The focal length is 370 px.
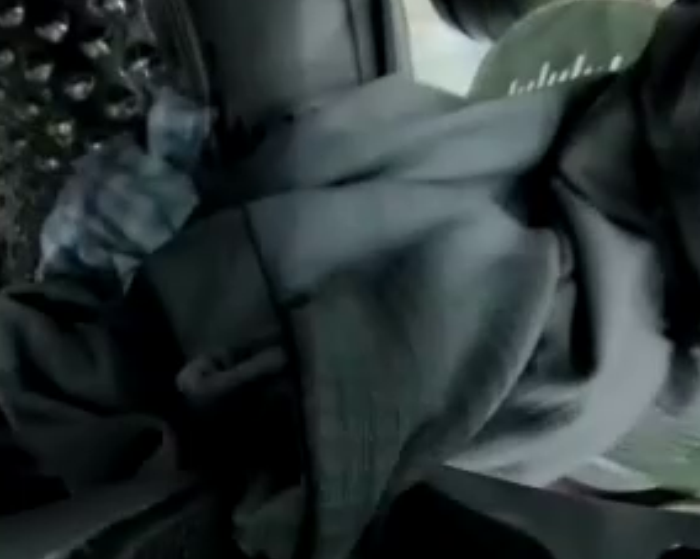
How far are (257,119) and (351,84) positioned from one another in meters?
0.048

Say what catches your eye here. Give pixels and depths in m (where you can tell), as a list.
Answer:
- grey garment (479, 286)
- bluish cloth (119, 198): 0.169 m

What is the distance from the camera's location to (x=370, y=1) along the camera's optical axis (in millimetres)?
132

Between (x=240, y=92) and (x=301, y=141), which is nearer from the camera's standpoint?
(x=301, y=141)

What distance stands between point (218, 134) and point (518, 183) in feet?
0.479

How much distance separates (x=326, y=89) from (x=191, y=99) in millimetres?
81

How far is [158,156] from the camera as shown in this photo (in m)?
0.181

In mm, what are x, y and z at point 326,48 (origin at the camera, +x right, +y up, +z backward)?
(-7, 97, -141)

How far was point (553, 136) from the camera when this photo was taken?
5.28 inches

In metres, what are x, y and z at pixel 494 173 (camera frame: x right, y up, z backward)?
(0.053, 0.038, -0.132)

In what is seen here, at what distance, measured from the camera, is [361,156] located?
0.416 ft

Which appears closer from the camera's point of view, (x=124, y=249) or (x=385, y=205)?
(x=385, y=205)

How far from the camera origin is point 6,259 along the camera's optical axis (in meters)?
0.308

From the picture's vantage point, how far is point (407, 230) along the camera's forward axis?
11.6 centimetres

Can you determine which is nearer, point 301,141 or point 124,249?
point 301,141

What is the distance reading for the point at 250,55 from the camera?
0.149 m

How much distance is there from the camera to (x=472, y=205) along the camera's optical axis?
0.123 metres

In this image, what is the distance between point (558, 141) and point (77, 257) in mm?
239
